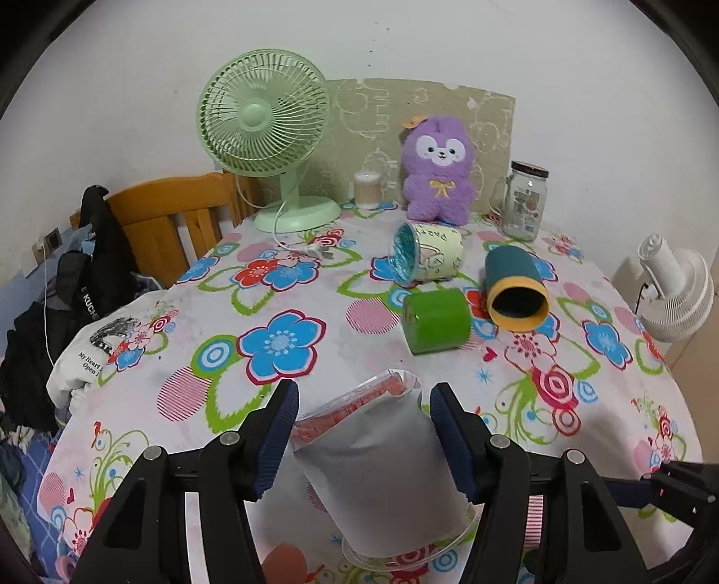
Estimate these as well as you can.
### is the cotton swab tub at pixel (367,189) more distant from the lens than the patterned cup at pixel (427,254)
yep

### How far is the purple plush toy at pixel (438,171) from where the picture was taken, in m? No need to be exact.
0.43m

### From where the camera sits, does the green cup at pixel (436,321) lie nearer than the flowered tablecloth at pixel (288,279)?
yep

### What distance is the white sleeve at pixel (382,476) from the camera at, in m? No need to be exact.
0.09m

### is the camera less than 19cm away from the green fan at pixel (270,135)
nope

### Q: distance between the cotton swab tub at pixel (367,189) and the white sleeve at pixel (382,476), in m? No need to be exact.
0.53m

